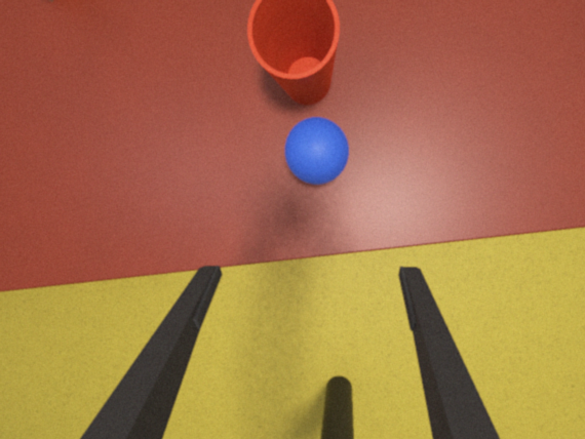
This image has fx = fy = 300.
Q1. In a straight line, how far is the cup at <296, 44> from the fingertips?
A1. 247 millimeters.

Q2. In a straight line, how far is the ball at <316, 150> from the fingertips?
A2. 159 millimeters.

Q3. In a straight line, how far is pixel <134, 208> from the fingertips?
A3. 293 millimeters.

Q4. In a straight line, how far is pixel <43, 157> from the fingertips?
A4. 377 millimeters.

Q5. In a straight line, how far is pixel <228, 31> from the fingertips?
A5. 299 millimeters.

